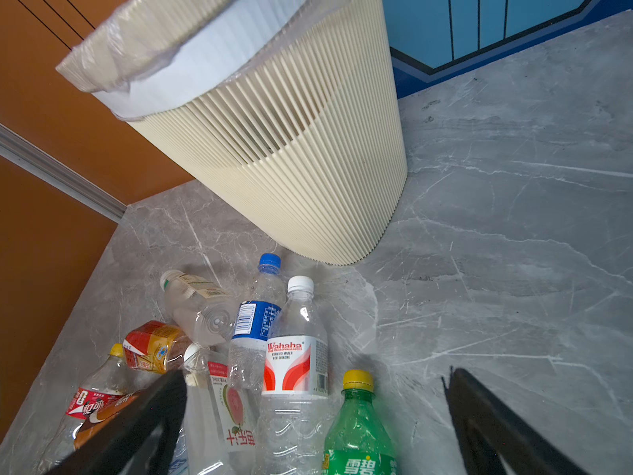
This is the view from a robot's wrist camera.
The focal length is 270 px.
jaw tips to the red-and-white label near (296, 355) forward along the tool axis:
5 inches
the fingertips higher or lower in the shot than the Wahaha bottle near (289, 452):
higher
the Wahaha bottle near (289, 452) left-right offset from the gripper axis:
1 inch left
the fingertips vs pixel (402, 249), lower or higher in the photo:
lower
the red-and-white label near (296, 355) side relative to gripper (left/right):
left
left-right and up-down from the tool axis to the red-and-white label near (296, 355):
1 inch left and 5 inches down
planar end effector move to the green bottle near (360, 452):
1 inch right / 6 inches down
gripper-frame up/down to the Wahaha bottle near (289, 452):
9 inches down
